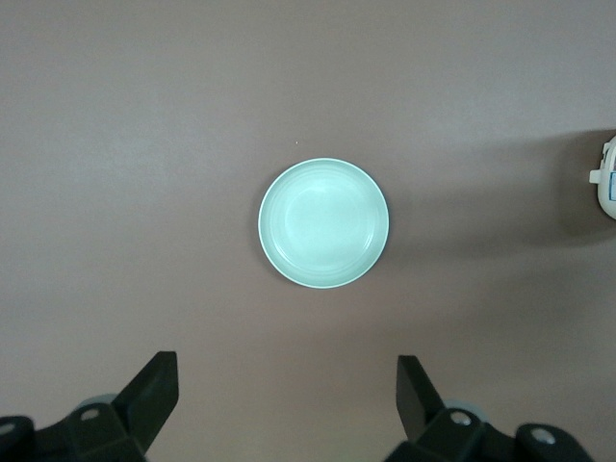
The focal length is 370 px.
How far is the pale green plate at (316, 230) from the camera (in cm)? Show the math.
Actual span ≈ 18.5 cm
Opposite edges: (277, 269), (370, 177)
Span in pixels = √((370 - 277)² + (269 - 177)²) = 131 px
Depth = focal length × actual span / span in pixels = 370 × 18.5 / 131 = 52.3 cm
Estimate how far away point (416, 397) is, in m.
0.113
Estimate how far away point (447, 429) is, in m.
0.092
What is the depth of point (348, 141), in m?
0.526
